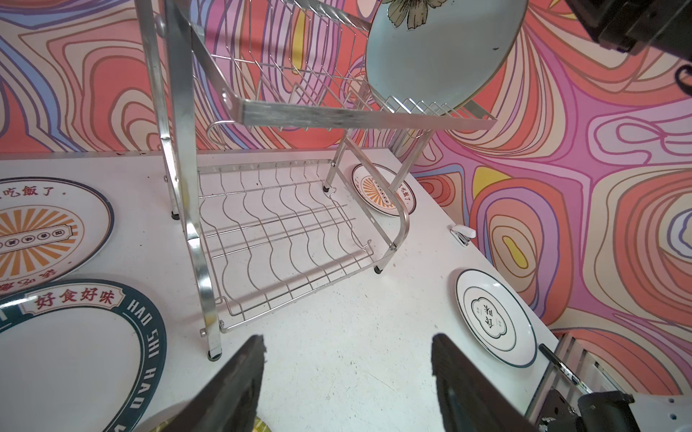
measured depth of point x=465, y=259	648mm
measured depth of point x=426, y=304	500mm
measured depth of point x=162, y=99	282mm
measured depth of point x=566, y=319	618mm
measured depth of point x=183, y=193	200mm
